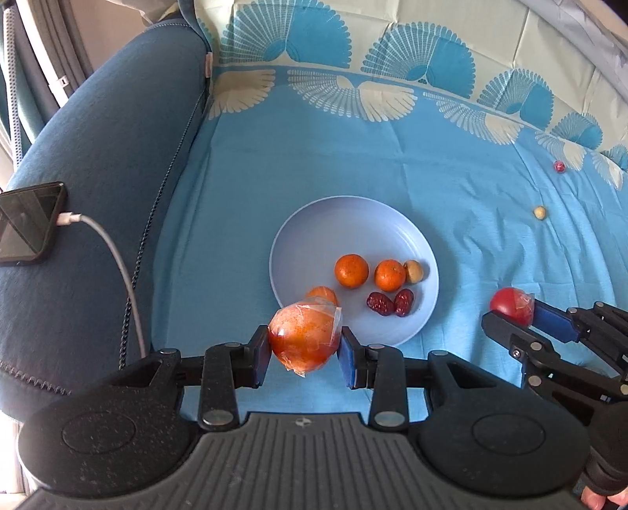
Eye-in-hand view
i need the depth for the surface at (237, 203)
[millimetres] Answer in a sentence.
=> The surface at (237, 203) lies at roughly 366mm from the camera.
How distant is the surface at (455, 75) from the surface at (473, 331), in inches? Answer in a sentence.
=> Taking depth into account, the surface at (473, 331) and the surface at (455, 75) are 21.7in apart.
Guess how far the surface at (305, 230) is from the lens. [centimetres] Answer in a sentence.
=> The z-distance from the camera to the surface at (305, 230) is 34.7cm.
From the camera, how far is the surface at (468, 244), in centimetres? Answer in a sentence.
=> The camera is separated from the surface at (468, 244) by 37.1cm.
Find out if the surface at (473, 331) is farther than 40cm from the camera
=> Nope.
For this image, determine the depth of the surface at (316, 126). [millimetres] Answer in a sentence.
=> Along the camera's viewing axis, the surface at (316, 126) is 461mm out.
